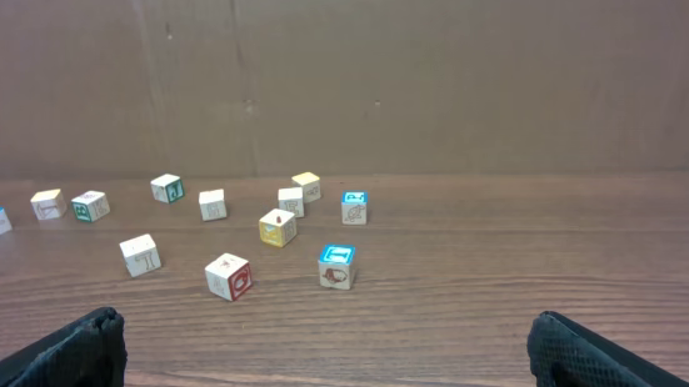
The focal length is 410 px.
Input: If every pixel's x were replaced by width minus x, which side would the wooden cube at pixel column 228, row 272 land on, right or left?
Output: Right
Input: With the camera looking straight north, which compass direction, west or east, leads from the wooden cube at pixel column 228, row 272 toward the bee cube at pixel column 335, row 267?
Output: East
